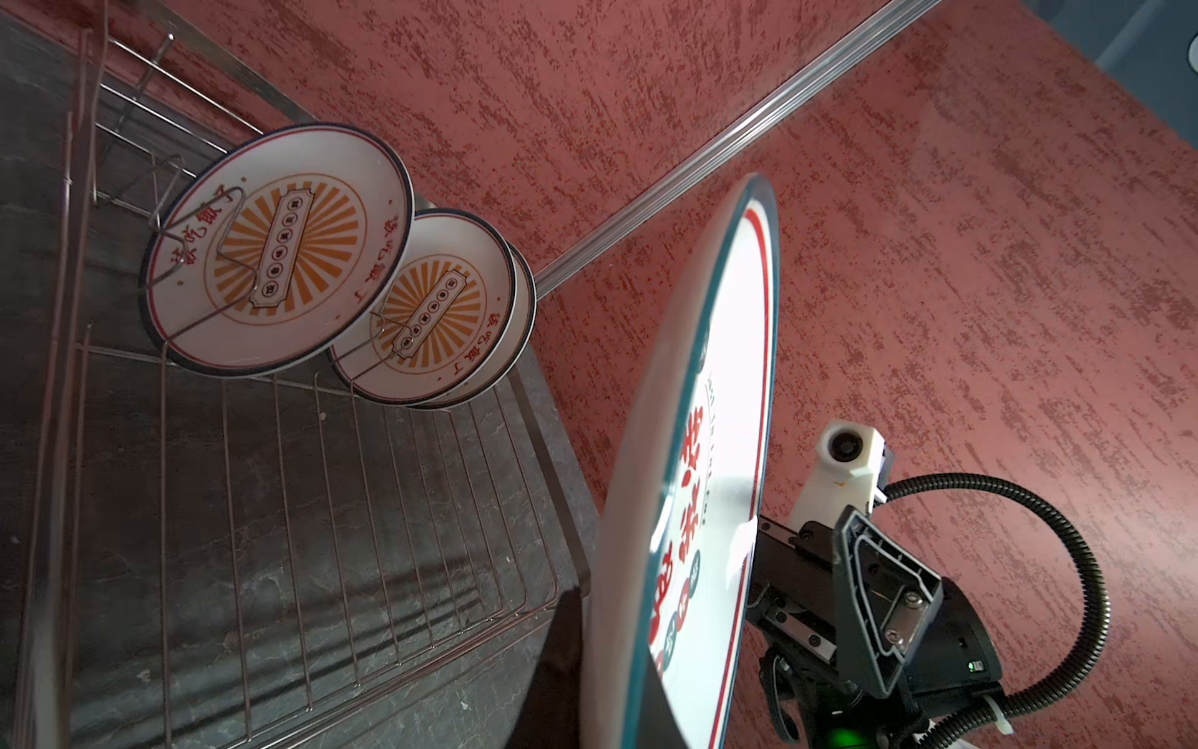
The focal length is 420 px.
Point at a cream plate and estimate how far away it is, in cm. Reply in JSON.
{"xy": [426, 339], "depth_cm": 36.8}
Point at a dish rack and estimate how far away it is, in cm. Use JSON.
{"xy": [289, 542], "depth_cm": 28.2}
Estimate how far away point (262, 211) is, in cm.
28.5
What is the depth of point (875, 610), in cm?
20.1
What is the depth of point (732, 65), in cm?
64.0
